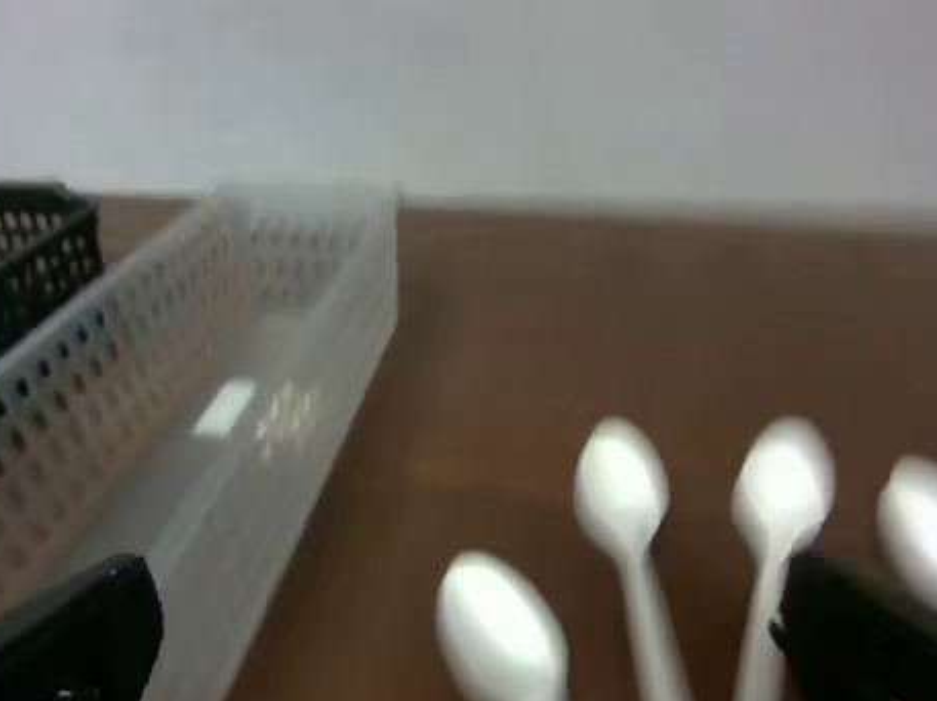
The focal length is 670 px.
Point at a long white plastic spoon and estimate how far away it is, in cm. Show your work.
Location: (497, 626)
Endpoints: (443, 652), (564, 639)
Size in pixels = √((564 - 443)² + (652 - 639)²) = 122 px
Real size ≈ 4.7 cm
Distance = focal length × real size / size in pixels = 670 × 4.7 / 122 = 25.8 cm
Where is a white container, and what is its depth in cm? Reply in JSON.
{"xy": [142, 437], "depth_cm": 35.0}
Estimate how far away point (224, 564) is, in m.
0.219
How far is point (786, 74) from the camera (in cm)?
50.3
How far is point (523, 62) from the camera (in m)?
0.533
